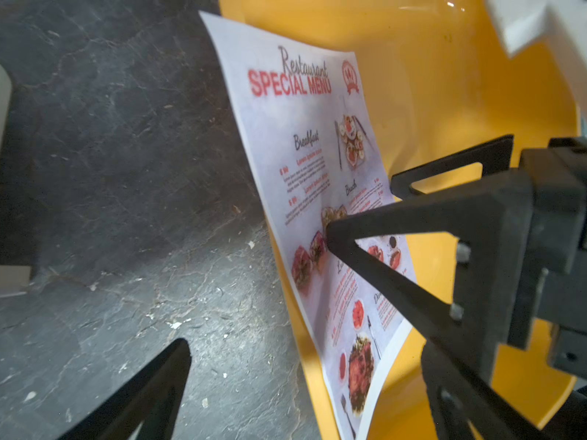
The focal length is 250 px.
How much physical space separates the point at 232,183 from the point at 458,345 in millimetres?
139

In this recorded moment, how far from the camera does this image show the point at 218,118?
0.15 metres

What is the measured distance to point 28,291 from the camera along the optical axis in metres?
0.13

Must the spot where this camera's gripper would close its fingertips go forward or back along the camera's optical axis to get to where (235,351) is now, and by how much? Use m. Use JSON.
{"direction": "forward", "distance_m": 0.076}

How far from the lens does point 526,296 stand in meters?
0.07

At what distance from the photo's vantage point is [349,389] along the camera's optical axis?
13.3 centimetres

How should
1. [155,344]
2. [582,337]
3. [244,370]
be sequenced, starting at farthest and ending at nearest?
1. [244,370]
2. [155,344]
3. [582,337]

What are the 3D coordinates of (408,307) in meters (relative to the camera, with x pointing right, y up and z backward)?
(0.047, -0.034, -0.100)

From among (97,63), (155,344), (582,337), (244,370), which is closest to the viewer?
(582,337)

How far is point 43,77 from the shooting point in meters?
0.12

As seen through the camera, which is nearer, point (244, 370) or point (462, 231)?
point (462, 231)

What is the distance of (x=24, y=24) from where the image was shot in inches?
4.76

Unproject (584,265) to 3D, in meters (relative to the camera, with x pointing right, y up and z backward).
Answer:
(0.085, -0.012, -0.069)

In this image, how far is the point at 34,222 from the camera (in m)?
0.13

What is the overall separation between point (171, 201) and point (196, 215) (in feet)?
0.05

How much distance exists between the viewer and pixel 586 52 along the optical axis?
76 mm

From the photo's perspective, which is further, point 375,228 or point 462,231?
point 375,228

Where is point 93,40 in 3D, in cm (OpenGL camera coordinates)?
(-10.4, 8.8, -13.0)

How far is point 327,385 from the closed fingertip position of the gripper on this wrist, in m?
0.04

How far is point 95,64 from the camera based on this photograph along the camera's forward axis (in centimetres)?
13.1

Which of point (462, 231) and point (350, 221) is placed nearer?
point (462, 231)

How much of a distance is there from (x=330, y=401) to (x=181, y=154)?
15.0 centimetres

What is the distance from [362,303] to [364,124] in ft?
0.39

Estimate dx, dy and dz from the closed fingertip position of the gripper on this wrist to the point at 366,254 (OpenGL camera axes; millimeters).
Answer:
(32, 32, -22)

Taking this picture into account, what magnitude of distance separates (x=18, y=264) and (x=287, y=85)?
0.16 m

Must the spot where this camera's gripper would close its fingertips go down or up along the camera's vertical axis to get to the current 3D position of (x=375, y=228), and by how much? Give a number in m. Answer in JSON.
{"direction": "up", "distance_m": 0.045}
